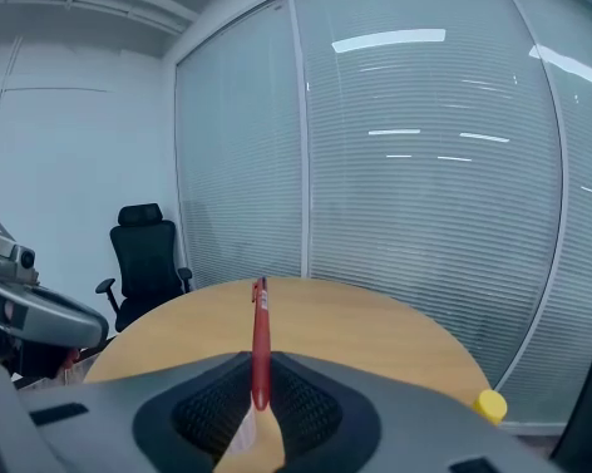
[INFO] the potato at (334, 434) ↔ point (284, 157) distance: Not in the image.
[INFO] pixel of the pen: (260, 329)
